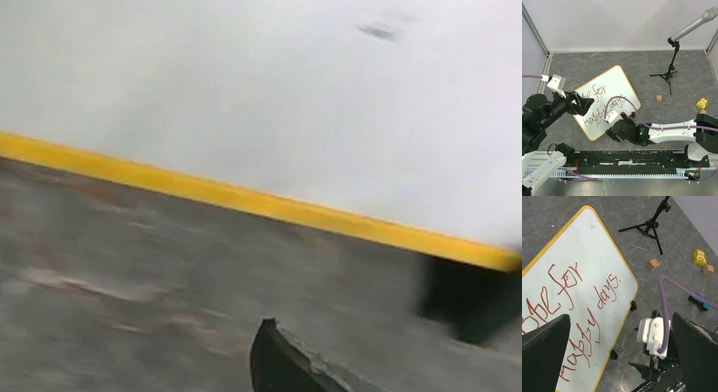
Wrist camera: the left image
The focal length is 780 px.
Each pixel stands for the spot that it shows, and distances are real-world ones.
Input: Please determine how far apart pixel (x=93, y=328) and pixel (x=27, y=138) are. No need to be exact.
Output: About 2 inches.
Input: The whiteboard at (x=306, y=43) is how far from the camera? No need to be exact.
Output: About 6 inches.
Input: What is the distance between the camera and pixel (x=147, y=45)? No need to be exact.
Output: About 6 inches.
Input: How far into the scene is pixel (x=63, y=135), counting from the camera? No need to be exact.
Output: About 6 inches.
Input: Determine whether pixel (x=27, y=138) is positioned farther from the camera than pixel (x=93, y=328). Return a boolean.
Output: False
